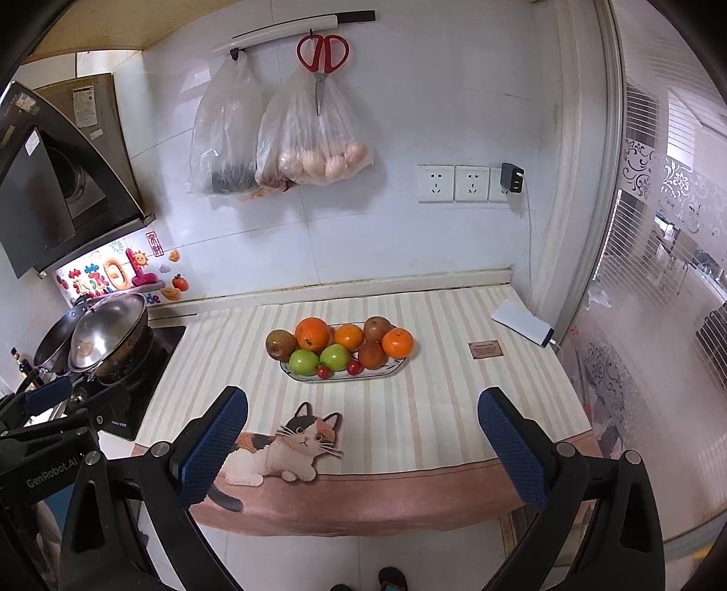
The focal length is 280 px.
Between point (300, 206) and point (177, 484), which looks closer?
point (177, 484)

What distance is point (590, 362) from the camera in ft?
1.760

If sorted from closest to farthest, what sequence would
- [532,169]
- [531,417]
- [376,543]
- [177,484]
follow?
[177,484] < [531,417] < [532,169] < [376,543]

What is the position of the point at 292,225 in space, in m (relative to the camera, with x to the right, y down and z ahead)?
(-0.162, -0.199, 0.637)

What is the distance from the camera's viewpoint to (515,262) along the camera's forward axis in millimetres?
712

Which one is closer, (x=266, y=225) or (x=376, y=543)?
(x=266, y=225)

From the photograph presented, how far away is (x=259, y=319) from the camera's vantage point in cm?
73.1

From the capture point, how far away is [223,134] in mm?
387

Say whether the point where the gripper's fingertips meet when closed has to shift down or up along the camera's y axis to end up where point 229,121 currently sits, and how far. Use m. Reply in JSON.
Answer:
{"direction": "up", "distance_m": 0.369}

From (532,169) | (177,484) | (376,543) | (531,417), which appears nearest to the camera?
(177,484)

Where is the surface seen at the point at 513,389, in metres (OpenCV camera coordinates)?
(0.305, 0.161, 0.486)

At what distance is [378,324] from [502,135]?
514 millimetres

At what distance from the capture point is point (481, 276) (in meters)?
0.731

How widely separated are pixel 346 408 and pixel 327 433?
0.202 ft

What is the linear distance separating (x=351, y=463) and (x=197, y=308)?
661 millimetres

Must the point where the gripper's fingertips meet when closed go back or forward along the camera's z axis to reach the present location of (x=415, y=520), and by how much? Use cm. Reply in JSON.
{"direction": "forward", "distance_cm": 21.5}

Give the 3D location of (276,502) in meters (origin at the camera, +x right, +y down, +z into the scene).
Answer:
(-0.138, 0.316, 0.367)

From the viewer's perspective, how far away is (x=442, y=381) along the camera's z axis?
528 mm

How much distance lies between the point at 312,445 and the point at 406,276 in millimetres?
484

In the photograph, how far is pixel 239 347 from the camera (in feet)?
2.144

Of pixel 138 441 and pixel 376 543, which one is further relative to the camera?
pixel 376 543

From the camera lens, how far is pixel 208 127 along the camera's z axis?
1.219ft

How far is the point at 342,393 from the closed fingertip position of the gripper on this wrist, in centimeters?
42.4

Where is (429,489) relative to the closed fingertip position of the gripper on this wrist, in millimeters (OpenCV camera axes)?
(107, 246, 237)

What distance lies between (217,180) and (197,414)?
0.481 m

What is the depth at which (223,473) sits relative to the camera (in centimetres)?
40.5

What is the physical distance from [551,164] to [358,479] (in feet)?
2.618
